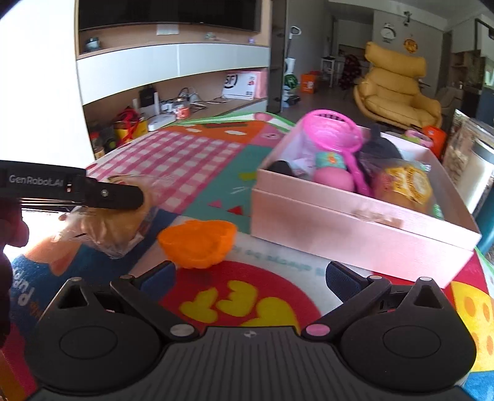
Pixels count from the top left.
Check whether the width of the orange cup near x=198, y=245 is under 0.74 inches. nope
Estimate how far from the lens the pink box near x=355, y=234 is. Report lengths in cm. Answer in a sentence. From the viewpoint of this photo, the pink box near x=355, y=234 is 16.0 centimeters away.
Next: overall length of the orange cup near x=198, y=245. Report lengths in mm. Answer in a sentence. The real-world length of the orange cup near x=198, y=245 comes to approximately 56 millimeters.
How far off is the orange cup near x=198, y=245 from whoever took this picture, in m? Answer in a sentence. The orange cup near x=198, y=245 has a depth from the camera of 0.160 meters.
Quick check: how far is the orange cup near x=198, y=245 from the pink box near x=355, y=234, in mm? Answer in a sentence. The straight-line distance between the orange cup near x=198, y=245 and the pink box near x=355, y=234 is 116 millimeters.
